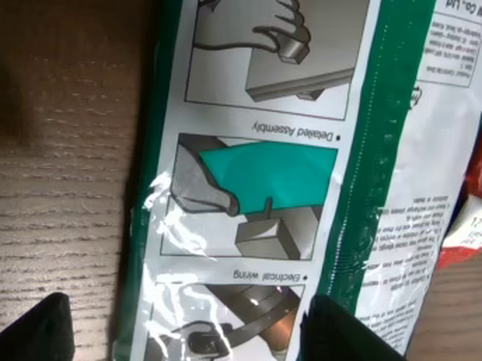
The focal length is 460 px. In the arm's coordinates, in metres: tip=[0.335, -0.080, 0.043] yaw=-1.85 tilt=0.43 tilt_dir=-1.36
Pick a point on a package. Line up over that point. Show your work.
Package: pixel (342, 3)
Spot straight below the gripper: (124, 232)
Gap right in the image: about 0.062 m
Gap up in the image: about 0.067 m
Image right, in the arm's axes = (cos(yaw), sin(yaw)) = (cos(-1.85), sin(-1.85)) = (-0.276, -0.961)
Image up, in the arm's axes = (-sin(yaw), cos(yaw)) = (0.961, -0.276)
Move = gap right * image right + gap up * image up = 0.062 * (-0.276, -0.961) + 0.067 * (0.961, -0.276) = (0.047, -0.078) m
Target = tip + move = (0.335, -0.080) + (0.047, -0.078) = (0.382, -0.158) m
Length of the move = sqrt(0.047^2 + (-0.078)^2) = 0.091 m
Lined up to begin with (within 0.02 m)? 0.091 >= 0.02, so no
